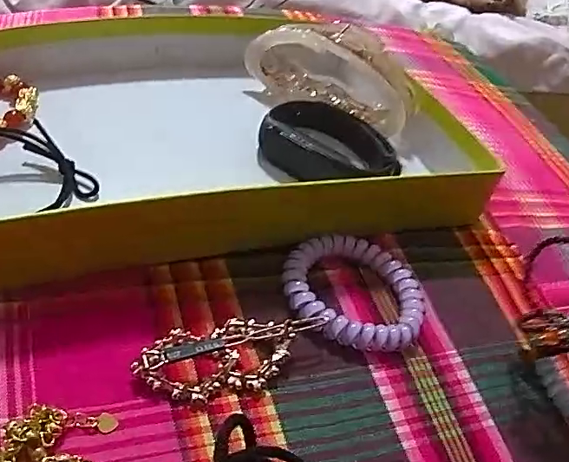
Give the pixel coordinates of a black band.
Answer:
[325, 144]

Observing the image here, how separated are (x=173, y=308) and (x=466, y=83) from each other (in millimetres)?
324

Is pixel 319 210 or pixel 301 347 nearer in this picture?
pixel 301 347

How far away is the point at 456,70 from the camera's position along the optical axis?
414mm

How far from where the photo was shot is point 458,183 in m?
0.22

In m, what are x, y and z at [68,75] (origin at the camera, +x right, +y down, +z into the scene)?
(-0.111, -0.086, 0.259)

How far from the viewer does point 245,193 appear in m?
0.17

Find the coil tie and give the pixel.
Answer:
[356, 291]

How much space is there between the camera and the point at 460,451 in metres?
0.16

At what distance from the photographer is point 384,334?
17.4cm

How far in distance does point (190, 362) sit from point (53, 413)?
45 millimetres

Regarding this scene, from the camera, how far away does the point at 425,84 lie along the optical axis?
1.208 ft

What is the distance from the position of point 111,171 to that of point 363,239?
0.345ft

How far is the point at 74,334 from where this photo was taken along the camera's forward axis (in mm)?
153

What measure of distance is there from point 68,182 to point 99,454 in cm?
10.9

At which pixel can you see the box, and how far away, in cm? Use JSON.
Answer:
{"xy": [143, 244], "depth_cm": 17.0}

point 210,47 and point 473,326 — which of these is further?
point 210,47

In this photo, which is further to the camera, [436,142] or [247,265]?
[436,142]

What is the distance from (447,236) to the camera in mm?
238

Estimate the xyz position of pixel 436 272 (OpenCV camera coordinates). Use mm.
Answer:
(64, 16, 217)
